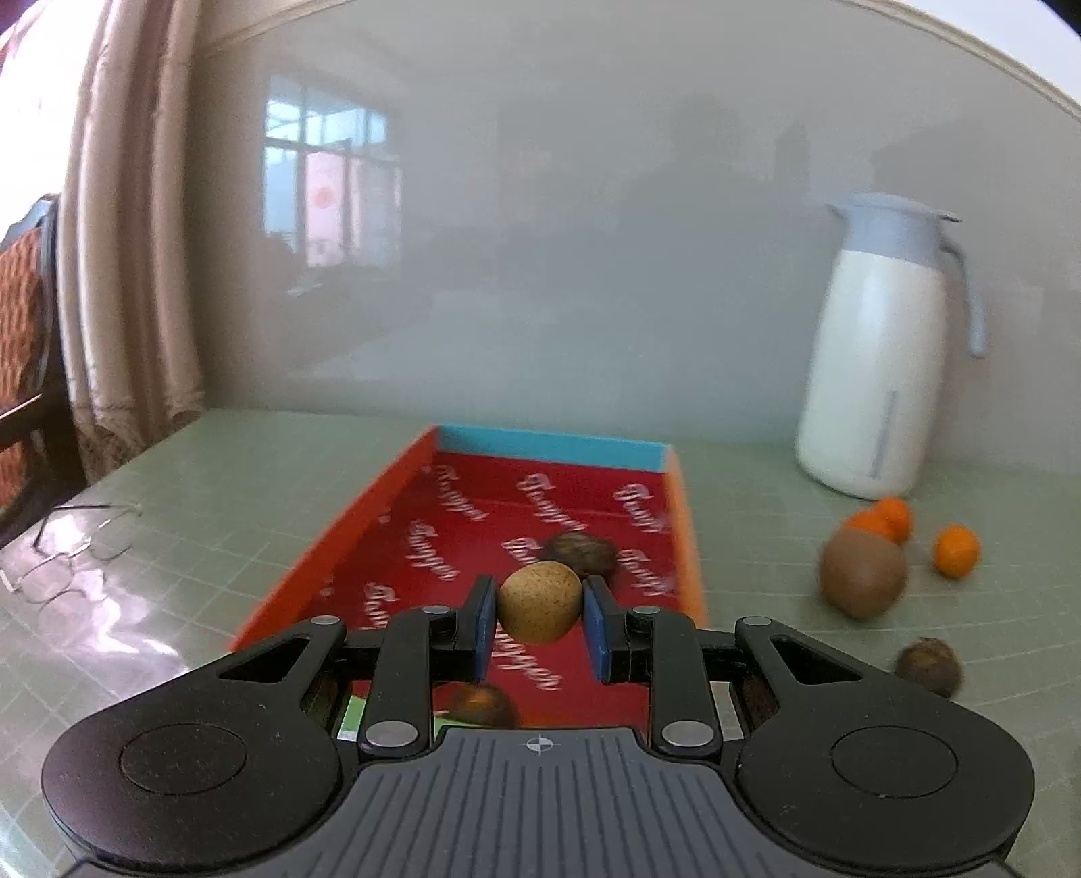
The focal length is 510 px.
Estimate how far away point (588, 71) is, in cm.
39.6
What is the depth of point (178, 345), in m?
0.529
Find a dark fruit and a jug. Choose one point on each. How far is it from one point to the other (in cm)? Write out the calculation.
Dark fruit: pixel (591, 556), depth: about 27.1 cm
Jug: pixel (880, 342), depth: about 33.9 cm
Gap across the image: about 29.4 cm
Depth gap = 33.9 - 27.1 = 6.8 cm
Distance = sqrt(gap across the image^2 + depth gap^2) = sqrt(29.4^2 + 6.8^2) = 30.2 cm
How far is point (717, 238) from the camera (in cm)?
44.4
